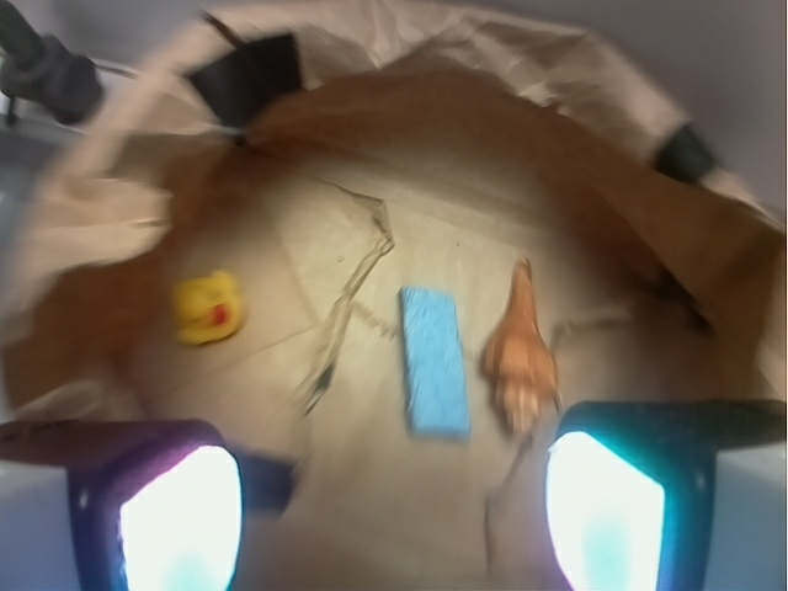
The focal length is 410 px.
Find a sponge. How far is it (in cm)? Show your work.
Pixel: (438, 413)
Edge pixels: (430, 289), (440, 437)
Apparent size = √((440 − 430)² + (437 − 289)²) = 148 px
True size ≈ 7.1 cm
Distance from the camera = focal length × true size / apparent size = 410 × 7.1 / 148 = 19.7 cm
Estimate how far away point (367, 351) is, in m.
0.204
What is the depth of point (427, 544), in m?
0.179
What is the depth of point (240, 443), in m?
0.187
